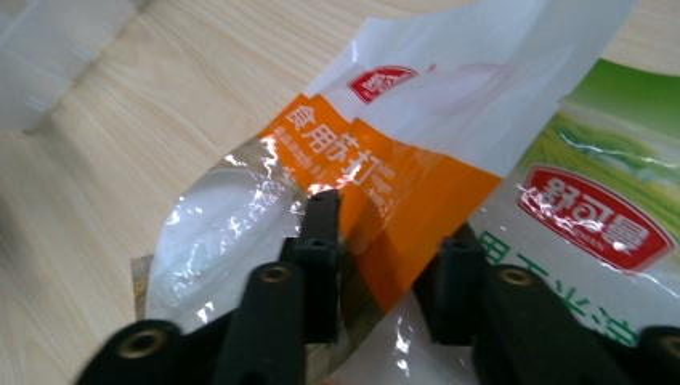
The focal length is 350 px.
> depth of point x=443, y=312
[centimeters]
7.3 centimeters
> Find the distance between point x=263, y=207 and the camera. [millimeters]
133 millimeters
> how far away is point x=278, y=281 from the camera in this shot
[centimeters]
6.7 centimeters
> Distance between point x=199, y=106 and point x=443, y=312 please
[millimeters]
199 millimeters
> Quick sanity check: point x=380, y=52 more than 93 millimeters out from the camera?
Yes
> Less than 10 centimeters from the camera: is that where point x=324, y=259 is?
Yes
